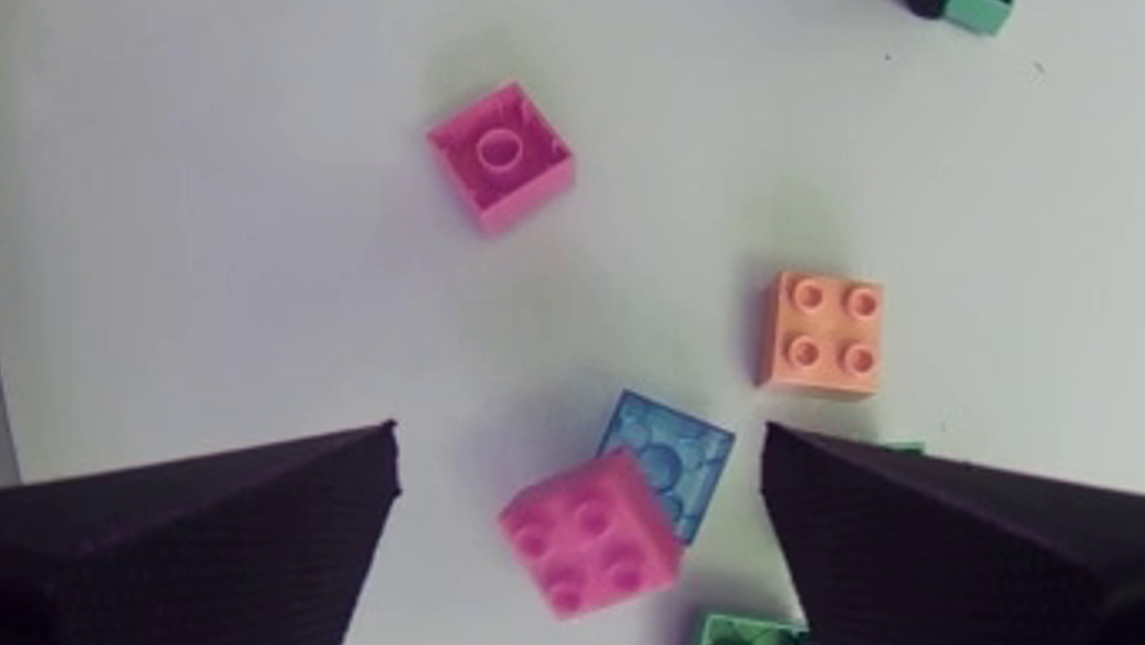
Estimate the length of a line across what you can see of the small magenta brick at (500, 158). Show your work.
Physical span ≈ 3.3 cm
Edge pixels: (455, 189), (549, 126)
Span in pixels = √((549 - 455)² + (189 - 126)²) = 113 px
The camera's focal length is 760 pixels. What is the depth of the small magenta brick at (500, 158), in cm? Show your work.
Distance from the camera = focal length × physical span / span in pixels = 760 × 3.3 / 113 = 22.2 cm
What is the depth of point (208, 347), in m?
0.214
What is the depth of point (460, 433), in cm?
20.7
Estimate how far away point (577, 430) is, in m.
0.208
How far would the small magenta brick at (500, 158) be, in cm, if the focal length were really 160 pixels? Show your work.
Distance from the camera = focal length × physical span / span in pixels = 160 × 3.3 / 113 = 4.7 cm
